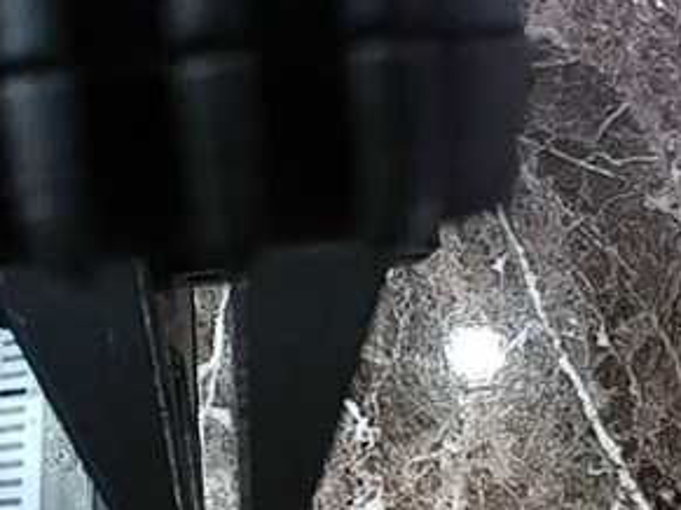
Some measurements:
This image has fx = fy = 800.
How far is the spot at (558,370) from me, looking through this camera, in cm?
41 cm

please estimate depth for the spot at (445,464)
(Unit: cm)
39 cm

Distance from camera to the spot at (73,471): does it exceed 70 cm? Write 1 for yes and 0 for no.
0

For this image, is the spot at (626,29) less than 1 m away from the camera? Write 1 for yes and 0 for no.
1

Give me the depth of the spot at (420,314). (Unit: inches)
17 in

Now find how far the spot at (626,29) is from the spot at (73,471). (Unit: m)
0.45 m

